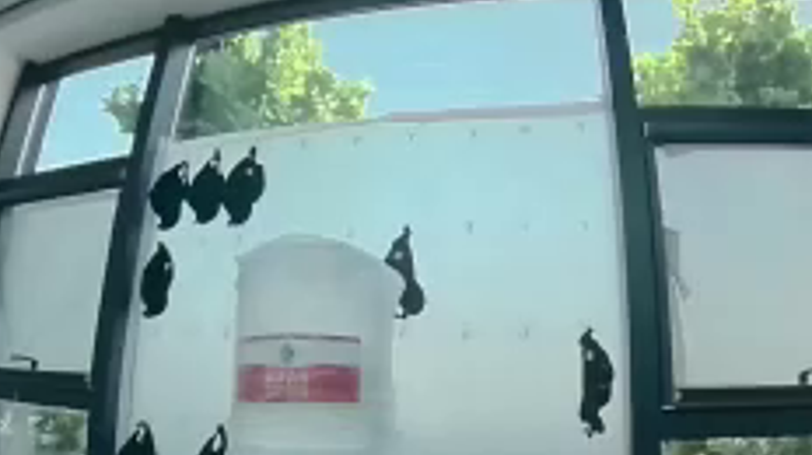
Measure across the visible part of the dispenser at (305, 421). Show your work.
Physical size ~ 24.6 cm
Edges: (229, 421), (393, 421)
Size in the image = 393 - 229 = 164 px
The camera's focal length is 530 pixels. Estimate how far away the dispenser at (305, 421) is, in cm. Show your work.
Depth = focal length * physical size / size in the image = 530 * 24.6 / 164 = 79.5 cm
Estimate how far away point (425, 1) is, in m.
1.78
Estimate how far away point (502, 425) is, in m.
1.41
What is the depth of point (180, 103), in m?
1.96
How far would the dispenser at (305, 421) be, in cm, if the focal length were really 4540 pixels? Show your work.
Depth = focal length * physical size / size in the image = 4540 * 24.6 / 164 = 681.0 cm
